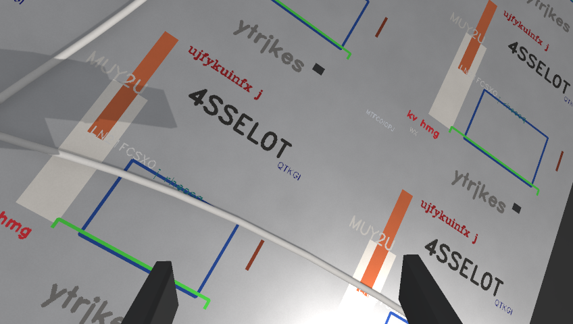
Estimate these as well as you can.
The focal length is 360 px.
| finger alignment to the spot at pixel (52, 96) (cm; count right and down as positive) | (-14.1, -3.8) |
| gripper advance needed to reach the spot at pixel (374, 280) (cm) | 11.1 |
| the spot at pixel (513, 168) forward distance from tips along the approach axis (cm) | 18.8 |
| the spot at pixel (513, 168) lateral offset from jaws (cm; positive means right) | +19.9 |
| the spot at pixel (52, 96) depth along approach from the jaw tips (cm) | 12.1 |
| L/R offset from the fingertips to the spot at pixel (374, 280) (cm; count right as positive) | +6.4 |
